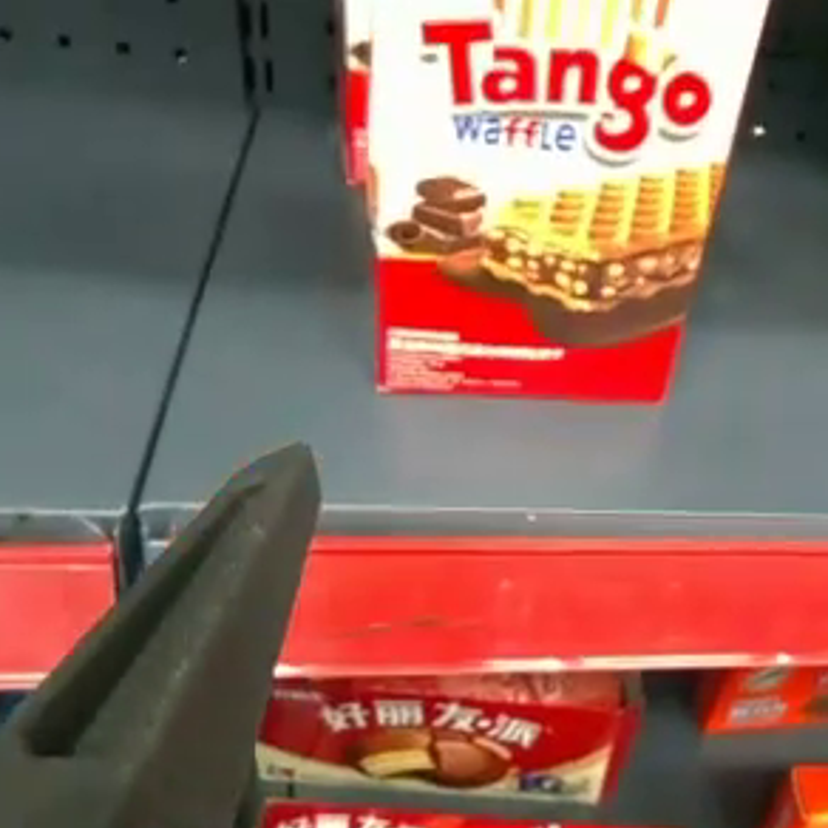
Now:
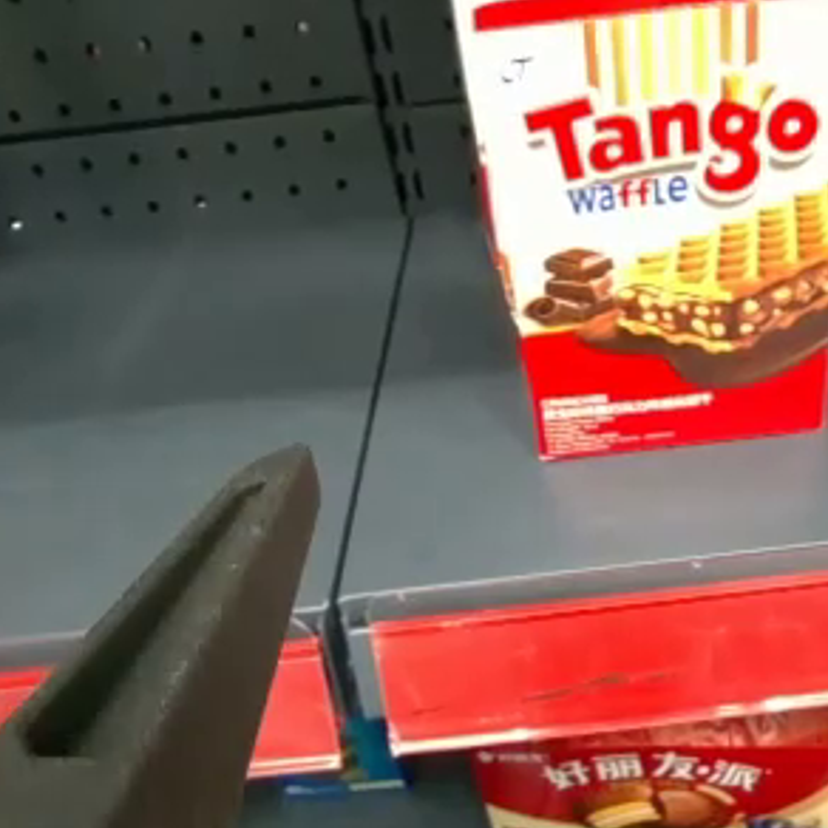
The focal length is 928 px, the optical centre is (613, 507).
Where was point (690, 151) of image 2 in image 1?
[584, 102]
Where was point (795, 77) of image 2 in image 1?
[697, 52]
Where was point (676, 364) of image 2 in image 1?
[533, 314]
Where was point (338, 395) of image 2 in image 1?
[157, 287]
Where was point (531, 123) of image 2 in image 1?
[428, 35]
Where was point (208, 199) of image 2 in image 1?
[15, 35]
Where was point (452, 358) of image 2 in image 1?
[289, 268]
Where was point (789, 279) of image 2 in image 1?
[657, 250]
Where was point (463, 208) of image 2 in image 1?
[314, 111]
